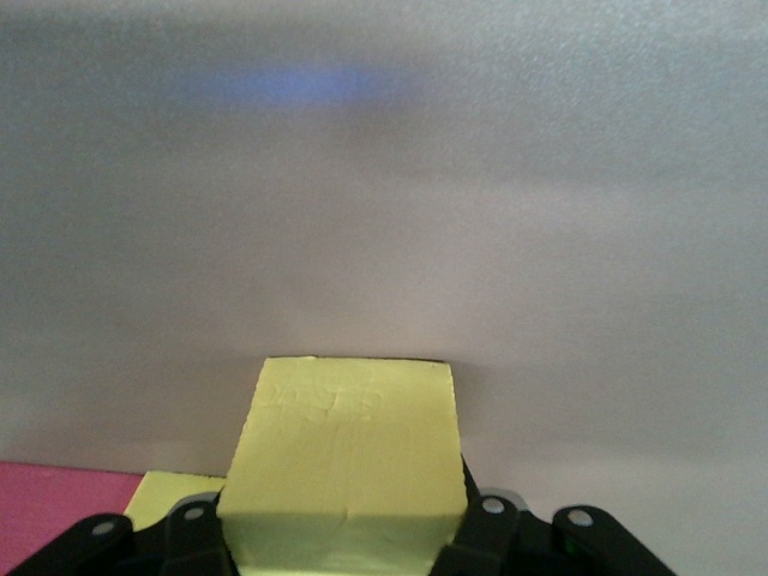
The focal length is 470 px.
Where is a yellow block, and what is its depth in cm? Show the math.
Position in the image: (345, 479)
Opposite edges: (232, 466), (461, 466)
Size in pixels = 461 - 232 = 229 px
Physical size ≈ 5.7 cm
Distance from the camera = focal length * physical size / size in pixels = 470 * 5.7 / 229 = 11.7 cm
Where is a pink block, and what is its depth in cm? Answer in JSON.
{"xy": [43, 498], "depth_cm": 16.7}
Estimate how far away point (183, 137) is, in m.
0.124
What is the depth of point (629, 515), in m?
0.196
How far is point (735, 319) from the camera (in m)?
0.151
